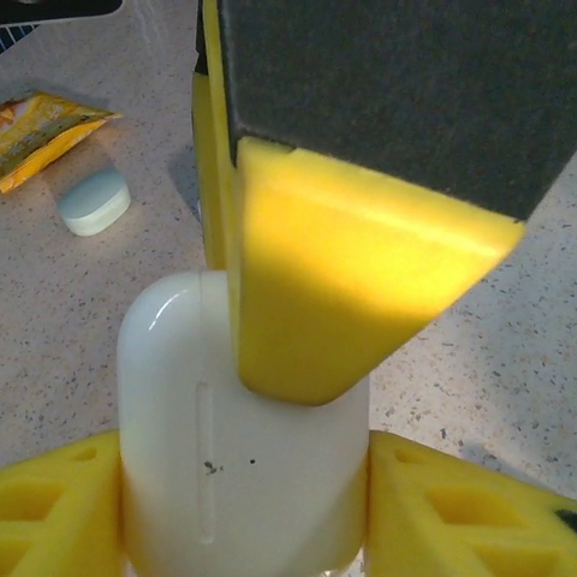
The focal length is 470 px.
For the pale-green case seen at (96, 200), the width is 5.7 centimetres.
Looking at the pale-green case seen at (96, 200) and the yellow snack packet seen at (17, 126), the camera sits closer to the pale-green case.
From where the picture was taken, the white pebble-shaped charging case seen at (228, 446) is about 7.2 centimetres away.
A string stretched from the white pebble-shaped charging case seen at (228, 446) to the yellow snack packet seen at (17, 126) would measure 47.1 centimetres.
